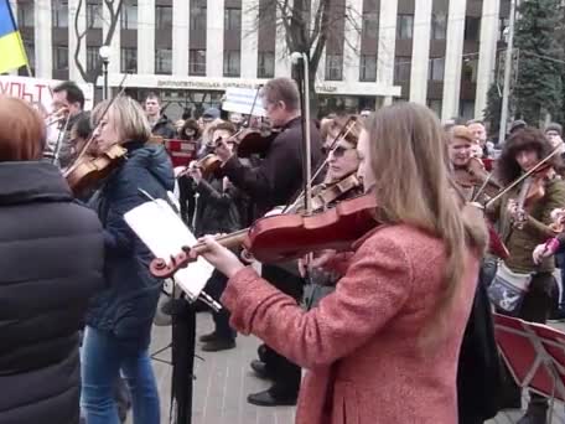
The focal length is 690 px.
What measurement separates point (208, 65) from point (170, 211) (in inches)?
1601

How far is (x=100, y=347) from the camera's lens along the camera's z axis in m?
3.16

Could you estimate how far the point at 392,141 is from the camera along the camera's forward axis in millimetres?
1745

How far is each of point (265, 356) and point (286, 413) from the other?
0.55m

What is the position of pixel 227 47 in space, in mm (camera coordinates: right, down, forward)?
(-3388, -10084, 42065)

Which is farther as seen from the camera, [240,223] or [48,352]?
[240,223]

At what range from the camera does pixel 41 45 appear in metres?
41.5

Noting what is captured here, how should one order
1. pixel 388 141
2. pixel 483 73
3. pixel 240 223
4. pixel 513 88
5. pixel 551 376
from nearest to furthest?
pixel 388 141
pixel 551 376
pixel 240 223
pixel 513 88
pixel 483 73

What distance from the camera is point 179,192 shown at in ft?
24.8

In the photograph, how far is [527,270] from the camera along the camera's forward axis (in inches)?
161

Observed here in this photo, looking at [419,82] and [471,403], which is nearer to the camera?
[471,403]

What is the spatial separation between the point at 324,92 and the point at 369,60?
4505 millimetres

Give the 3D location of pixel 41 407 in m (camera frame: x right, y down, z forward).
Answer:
(-0.70, 0.56, 1.97)

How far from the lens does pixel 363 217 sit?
6.11ft

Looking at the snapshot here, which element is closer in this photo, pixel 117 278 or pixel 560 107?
pixel 117 278

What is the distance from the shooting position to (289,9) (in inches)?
1029

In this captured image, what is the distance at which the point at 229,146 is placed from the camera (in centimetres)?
447

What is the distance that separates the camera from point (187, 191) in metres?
7.51

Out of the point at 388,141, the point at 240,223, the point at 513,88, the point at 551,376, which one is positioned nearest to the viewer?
the point at 388,141

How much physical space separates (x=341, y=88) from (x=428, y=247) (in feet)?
131

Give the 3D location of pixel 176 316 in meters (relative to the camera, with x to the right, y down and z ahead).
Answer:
(-0.46, 0.46, 2.99)

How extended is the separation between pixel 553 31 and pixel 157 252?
36.8 meters

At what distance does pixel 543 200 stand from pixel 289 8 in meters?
23.0
